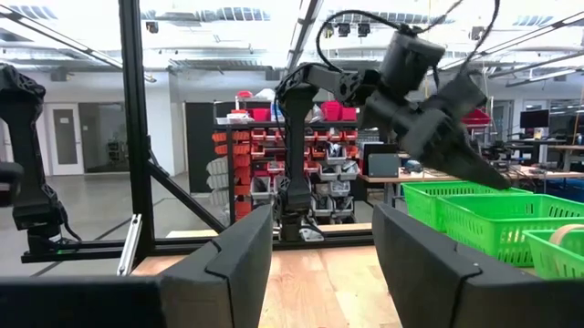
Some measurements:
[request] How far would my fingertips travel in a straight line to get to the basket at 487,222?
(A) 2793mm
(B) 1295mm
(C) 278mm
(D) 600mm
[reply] (C) 278mm
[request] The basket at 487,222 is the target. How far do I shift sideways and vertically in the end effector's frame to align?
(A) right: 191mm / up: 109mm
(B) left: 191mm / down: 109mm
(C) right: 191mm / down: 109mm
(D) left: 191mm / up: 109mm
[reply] (C) right: 191mm / down: 109mm
